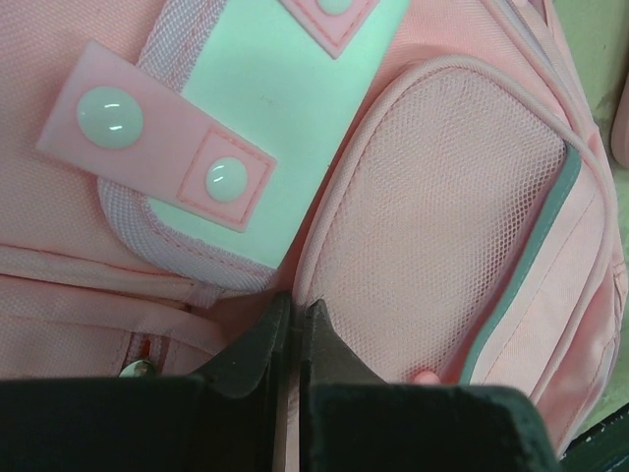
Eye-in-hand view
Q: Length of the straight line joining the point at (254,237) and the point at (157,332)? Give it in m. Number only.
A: 0.040
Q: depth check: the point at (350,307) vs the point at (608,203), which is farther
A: point at (608,203)
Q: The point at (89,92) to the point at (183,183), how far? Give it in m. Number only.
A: 0.028
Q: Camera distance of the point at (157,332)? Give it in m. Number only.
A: 0.112
